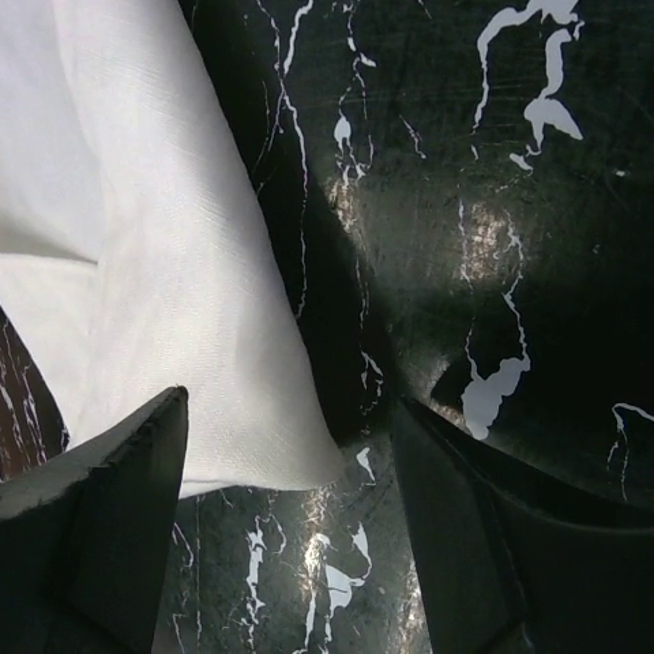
Query: how far sideways is the cloth at <116, 237> from the tool tip
A) right: 7 cm
B) left: 7 cm
Result: B) left: 7 cm
Query: how far is the cloth at <116, 237> in front of gripper along the direction its pointing
A) 4 cm
B) 16 cm
C) 6 cm
D) 10 cm
Result: D) 10 cm
